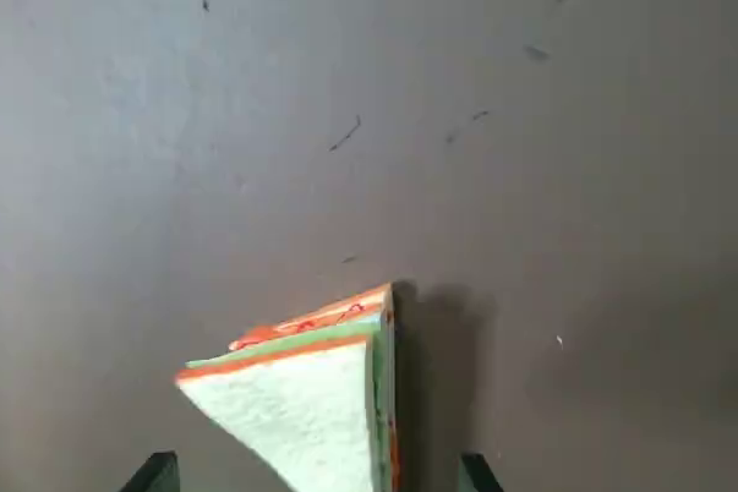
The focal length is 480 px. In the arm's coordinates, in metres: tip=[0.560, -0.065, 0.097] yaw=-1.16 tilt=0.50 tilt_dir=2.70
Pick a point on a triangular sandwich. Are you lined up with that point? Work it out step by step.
Triangular sandwich: pixel (322, 414)
Going straight down, the gripper lands at: (383, 360)
Error right in the picture ≈ -0.026 m
Error up in the picture ≈ -0.029 m
Picture right, in the arm's axes = (cos(yaw), sin(yaw)) = (cos(-1.16), sin(-1.16)) = (0.399, -0.917)
Picture up, in the arm's axes = (-sin(yaw), cos(yaw)) = (0.917, 0.399)
Move = error right * picture right + error up * picture up = -0.026 * (0.399, -0.917) + (-0.029) * (0.917, 0.399) = (-0.037, 0.012) m
Goal = tip + move = (0.560, -0.065) + (-0.037, 0.012) = (0.523, -0.053) m
Distance to move = sqrt((-0.037)^2 + 0.012^2) = 0.039 m
Lined up (within 0.02 m)? 0.039 >= 0.02, so no
